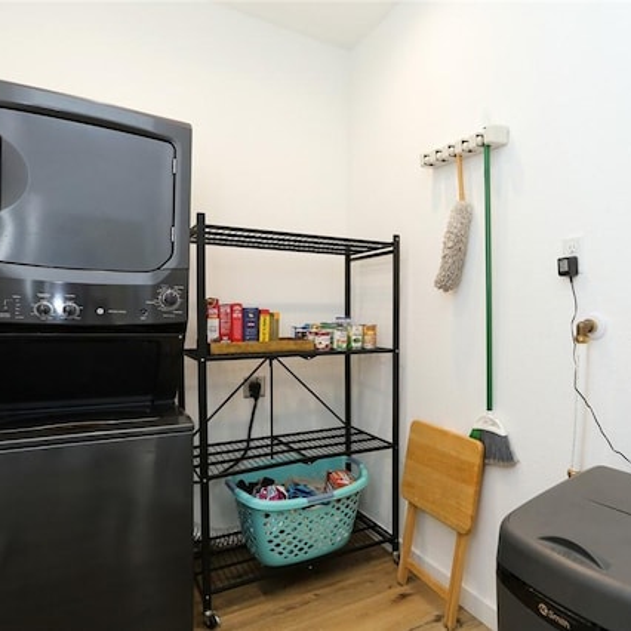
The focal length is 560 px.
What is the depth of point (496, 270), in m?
2.317
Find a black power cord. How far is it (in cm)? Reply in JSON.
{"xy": [584, 396], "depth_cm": 199.7}
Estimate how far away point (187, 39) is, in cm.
287.0
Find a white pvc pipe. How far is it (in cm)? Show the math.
Pixel: (579, 408)
Edges: (576, 470), (581, 344)
Size in the image = √((581 - 576)² + (470 - 344)²) = 126 px
True size ≈ 45.4 cm
Distance from the camera = focal length × true size / size in the image = 560 × 45.4 / 126 = 201.8 cm
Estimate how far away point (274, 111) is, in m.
3.141
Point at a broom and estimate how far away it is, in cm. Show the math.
Pixel: (488, 419)
Edges: (485, 147), (493, 464)
Size in the image = √((493 - 485)² + (464 - 147)²) = 317 px
True size ≈ 131.0 cm
Distance from the camera = focal length × true size / size in the image = 560 × 131.0 / 317 = 231.4 cm
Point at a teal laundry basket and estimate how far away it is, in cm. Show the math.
Pixel: (299, 514)
Edges: (242, 533), (368, 482)
Size in the image = √((368 - 242)² + (533 - 482)²) = 136 px
True size ≈ 62.3 cm
Distance from the camera = focal length × true size / size in the image = 560 × 62.3 / 136 = 256.5 cm
